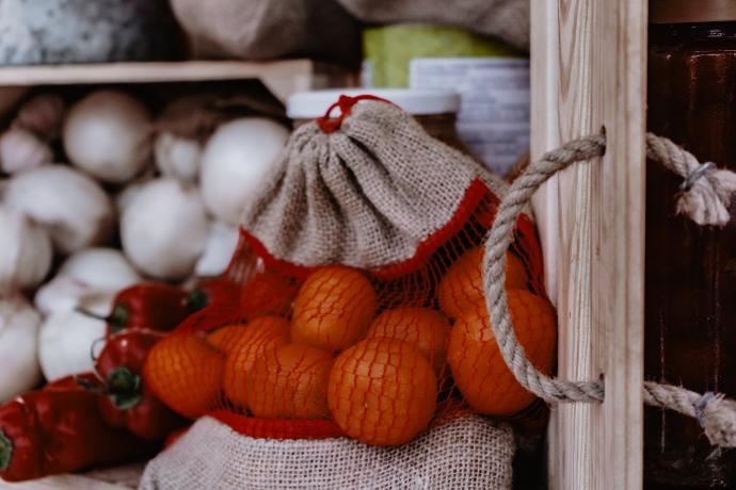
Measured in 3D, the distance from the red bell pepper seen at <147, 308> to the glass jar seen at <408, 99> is 25.1 centimeters.
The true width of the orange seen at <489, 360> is 6.7 centimeters.
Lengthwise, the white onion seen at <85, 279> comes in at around 8.3 centimeters.
